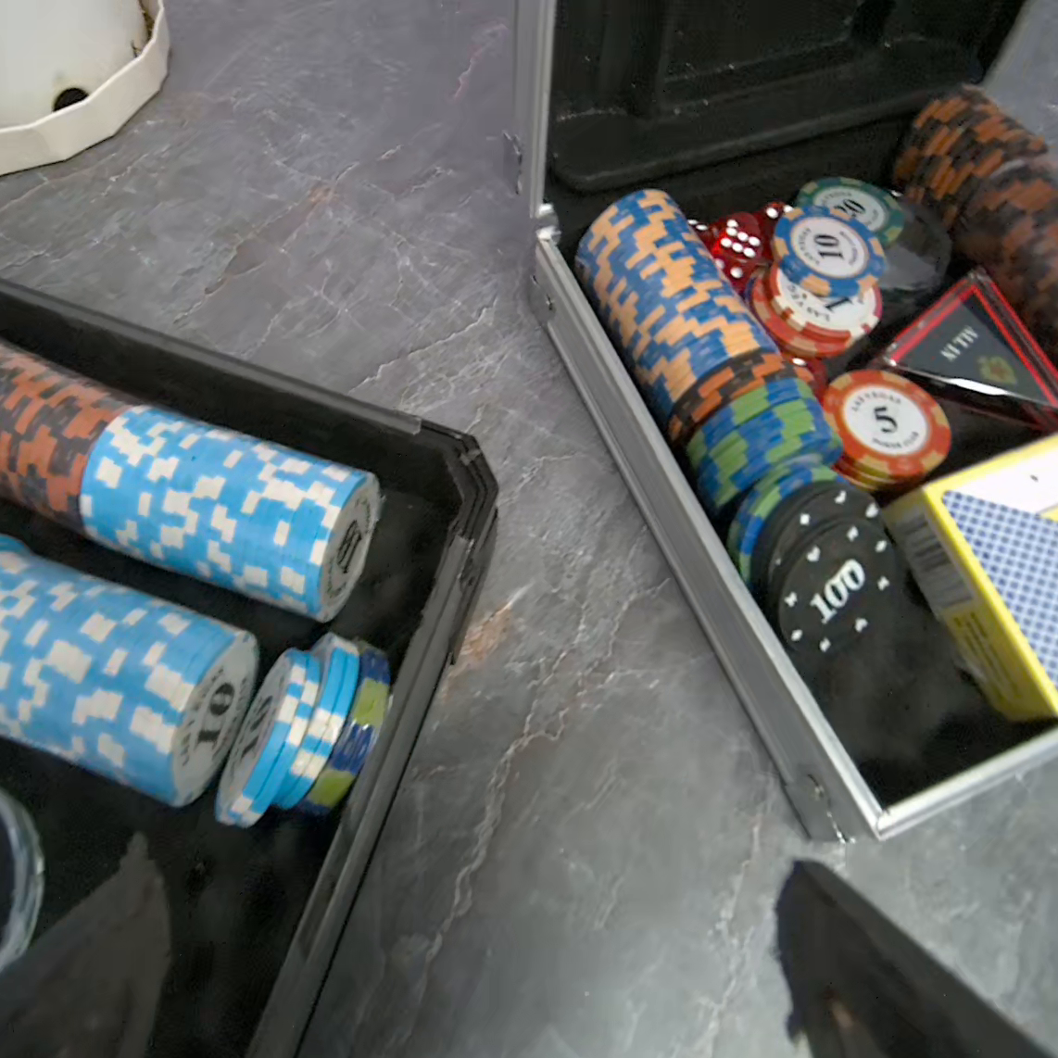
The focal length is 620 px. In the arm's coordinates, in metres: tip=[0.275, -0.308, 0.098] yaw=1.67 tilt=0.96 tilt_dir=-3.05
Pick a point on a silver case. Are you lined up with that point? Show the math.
Silver case: at (837, 808)
Where the gripper would land, going straight down: (453, 904)
Offset right in the picture ≈ 0.095 m
Offset up in the picture ≈ 0.020 m
Picture right, in the arm's axes = (cos(yaw), sin(yaw)) = (cos(1.67), sin(1.67)) = (-0.099, 0.995)
Picture up, in the arm's axes = (-sin(yaw), cos(yaw)) = (-0.995, -0.099)
Move = offset right * picture right + offset up * picture up = 0.095 * (-0.099, 0.995) + 0.020 * (-0.995, -0.099) = (-0.029, 0.093) m
Target = tip + move = (0.275, -0.308) + (-0.029, 0.093) = (0.246, -0.215) m
Length of the move = sqrt((-0.029)^2 + 0.093^2) = 0.097 m
Lined up (within 0.02 m)? 0.097 >= 0.02, so no
